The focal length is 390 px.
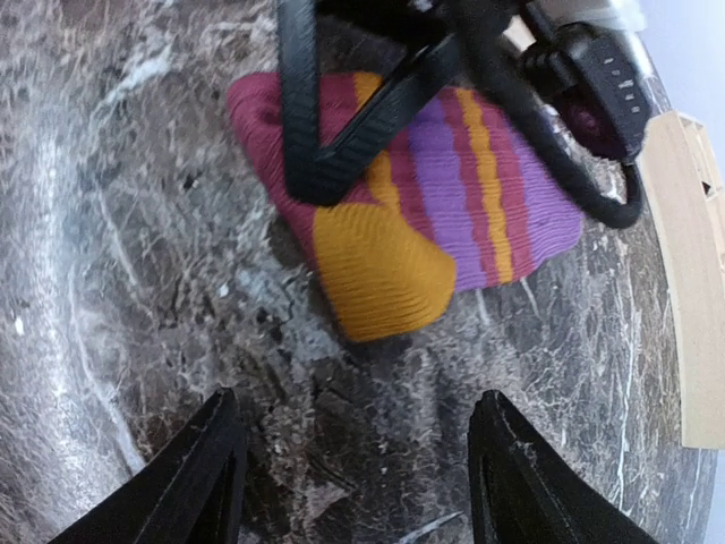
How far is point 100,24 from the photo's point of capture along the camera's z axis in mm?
100

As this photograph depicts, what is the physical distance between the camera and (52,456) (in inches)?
3.14

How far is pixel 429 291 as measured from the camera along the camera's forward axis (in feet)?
0.371

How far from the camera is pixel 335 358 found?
123 millimetres

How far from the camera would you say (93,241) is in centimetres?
9.5

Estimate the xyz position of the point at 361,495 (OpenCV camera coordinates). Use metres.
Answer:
(0.004, 0.077, 0.119)

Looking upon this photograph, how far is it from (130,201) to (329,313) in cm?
7.1

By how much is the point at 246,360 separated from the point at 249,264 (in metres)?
0.029

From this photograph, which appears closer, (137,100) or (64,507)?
(64,507)

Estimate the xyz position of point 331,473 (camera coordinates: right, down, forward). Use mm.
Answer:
(-6, 66, 116)

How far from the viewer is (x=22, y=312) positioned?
8.3 cm

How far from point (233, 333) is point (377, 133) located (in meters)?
0.071

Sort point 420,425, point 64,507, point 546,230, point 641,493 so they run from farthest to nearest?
point 641,493
point 546,230
point 420,425
point 64,507

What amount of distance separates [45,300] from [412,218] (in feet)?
0.390

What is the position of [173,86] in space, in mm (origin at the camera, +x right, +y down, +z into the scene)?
(-60, -63, 111)

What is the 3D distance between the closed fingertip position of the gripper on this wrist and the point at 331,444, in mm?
46

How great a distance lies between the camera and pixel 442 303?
0.116 metres

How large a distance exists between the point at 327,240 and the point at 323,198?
1.2 cm

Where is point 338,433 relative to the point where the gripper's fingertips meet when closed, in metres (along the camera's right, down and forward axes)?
(-0.005, 0.022, 0.039)

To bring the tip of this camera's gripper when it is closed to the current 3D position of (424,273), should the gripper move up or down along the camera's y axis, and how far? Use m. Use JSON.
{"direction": "up", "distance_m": 0.030}

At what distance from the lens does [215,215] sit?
0.113 meters

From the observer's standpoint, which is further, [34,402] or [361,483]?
[361,483]

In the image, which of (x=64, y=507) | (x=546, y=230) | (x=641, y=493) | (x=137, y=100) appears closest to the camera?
(x=64, y=507)

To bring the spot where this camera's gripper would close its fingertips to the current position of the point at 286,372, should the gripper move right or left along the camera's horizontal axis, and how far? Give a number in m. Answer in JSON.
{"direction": "left", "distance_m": 0.021}

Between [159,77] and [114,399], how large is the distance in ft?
0.338

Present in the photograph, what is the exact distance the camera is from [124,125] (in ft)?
0.337

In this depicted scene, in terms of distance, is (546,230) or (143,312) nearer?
(143,312)
